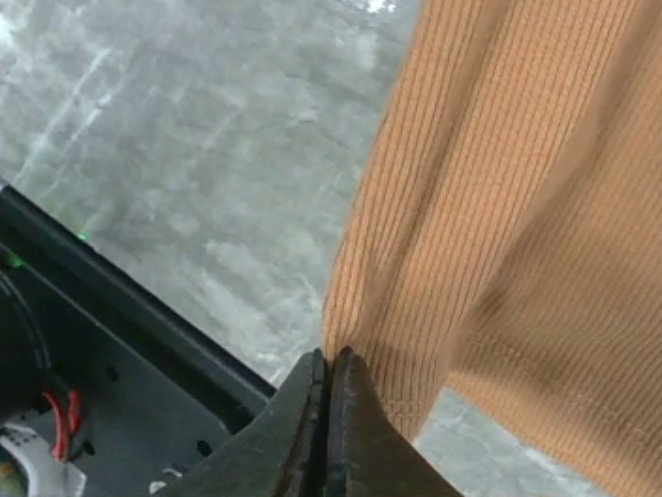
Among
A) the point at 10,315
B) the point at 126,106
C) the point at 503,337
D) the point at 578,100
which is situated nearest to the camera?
the point at 578,100

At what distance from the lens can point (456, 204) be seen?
0.487 feet

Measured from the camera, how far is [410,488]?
80 millimetres

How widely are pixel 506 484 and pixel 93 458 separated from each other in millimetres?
152

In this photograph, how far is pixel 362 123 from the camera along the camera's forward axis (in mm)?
180

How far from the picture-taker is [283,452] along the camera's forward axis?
9.2cm

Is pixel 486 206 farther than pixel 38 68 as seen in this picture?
No

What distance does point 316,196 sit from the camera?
19.4 cm

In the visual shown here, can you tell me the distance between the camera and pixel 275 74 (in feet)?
0.615

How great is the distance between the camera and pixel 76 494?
0.958ft

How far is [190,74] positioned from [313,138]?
40 mm

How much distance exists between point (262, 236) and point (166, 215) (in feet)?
0.112

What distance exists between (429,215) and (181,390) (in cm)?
11.7

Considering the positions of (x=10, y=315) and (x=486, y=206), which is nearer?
(x=486, y=206)

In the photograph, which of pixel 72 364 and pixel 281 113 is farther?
pixel 72 364

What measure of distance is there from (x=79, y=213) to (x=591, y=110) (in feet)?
0.542

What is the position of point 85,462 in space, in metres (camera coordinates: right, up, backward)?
(-0.090, -0.078, -0.270)

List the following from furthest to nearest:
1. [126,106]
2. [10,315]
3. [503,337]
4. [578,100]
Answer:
1. [10,315]
2. [126,106]
3. [503,337]
4. [578,100]

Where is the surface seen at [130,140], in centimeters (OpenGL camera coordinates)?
(-5.8, 3.1, -22.0)

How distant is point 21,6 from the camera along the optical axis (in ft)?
0.732

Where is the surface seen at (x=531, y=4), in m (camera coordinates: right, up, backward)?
(0.038, 0.046, -0.139)

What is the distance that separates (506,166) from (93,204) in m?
0.143

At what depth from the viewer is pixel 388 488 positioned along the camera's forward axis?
0.080 meters
